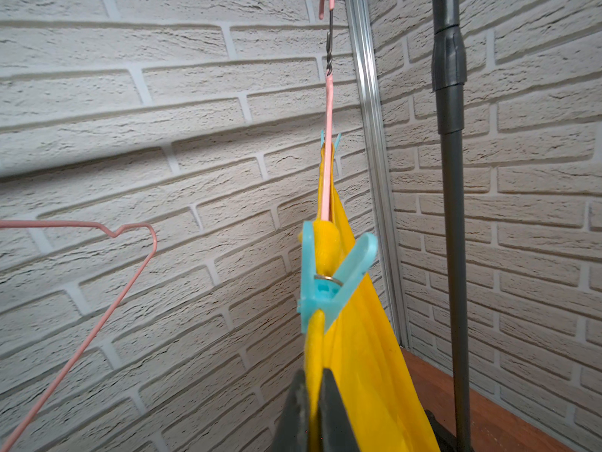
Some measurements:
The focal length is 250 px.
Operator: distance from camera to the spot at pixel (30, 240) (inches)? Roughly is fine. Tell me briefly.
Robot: In camera coordinates, the spot at pixel (30, 240) has a depth of 13 inches.
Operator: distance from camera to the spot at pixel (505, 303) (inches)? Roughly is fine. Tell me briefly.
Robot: In camera coordinates, the spot at pixel (505, 303) has a depth of 18 inches.
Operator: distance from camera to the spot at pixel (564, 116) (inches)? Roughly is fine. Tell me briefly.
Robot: In camera coordinates, the spot at pixel (564, 116) has a depth of 13 inches.
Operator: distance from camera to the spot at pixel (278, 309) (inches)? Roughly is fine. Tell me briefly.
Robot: In camera coordinates, the spot at pixel (278, 309) has a depth of 21 inches.
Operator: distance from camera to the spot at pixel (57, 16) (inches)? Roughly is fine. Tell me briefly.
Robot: In camera coordinates, the spot at pixel (57, 16) has a depth of 12 inches.
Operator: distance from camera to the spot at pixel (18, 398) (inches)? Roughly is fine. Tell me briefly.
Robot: In camera coordinates, the spot at pixel (18, 398) has a depth of 14 inches.
